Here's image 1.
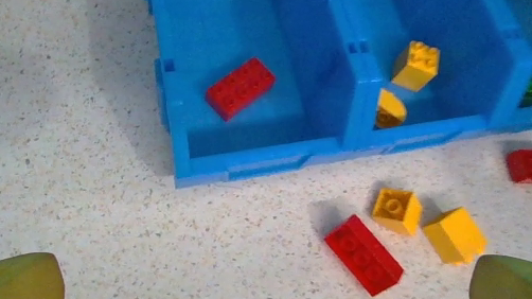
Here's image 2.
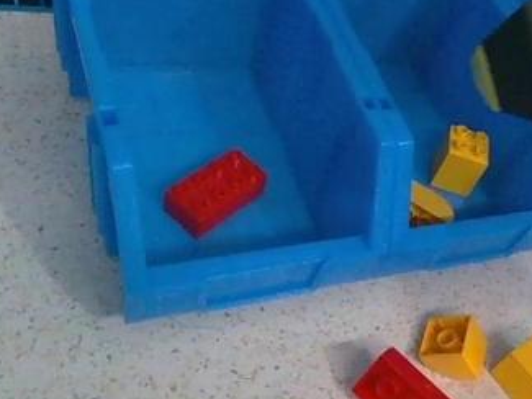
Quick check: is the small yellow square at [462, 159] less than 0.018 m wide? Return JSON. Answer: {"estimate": false}
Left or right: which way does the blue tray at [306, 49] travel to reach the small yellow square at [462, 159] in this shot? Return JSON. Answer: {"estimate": "right"}
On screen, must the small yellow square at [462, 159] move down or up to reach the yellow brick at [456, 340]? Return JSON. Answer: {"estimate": "down"}
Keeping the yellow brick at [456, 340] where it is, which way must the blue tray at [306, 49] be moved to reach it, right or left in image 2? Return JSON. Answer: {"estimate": "right"}
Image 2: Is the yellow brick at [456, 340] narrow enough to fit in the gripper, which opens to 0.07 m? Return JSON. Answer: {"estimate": true}
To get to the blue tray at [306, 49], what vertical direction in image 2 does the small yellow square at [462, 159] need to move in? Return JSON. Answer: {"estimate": "up"}
